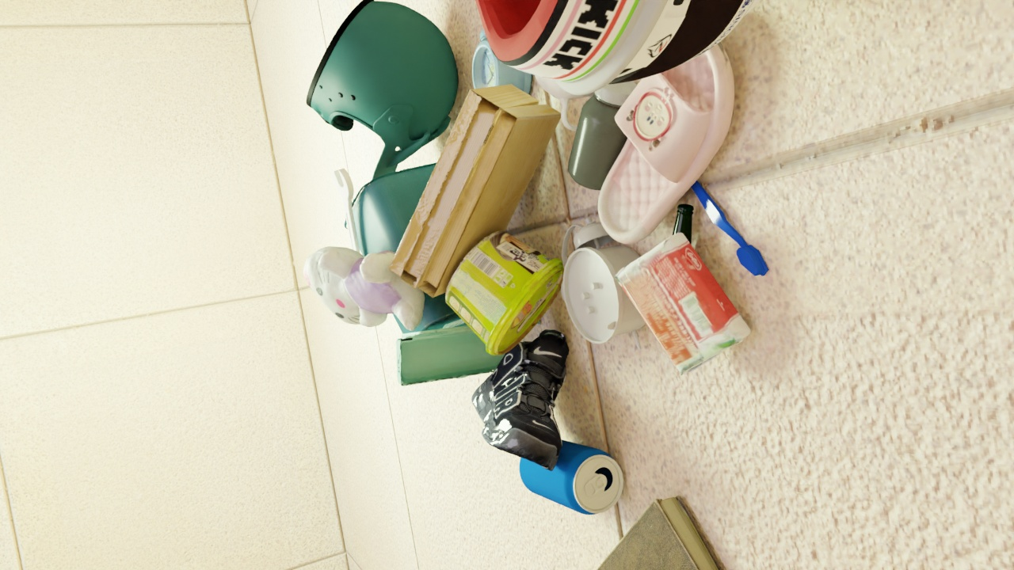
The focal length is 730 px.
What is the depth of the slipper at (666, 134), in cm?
67.5
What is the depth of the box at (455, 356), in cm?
100.5
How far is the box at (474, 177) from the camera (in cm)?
88.5
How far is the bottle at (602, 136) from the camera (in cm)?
74.9
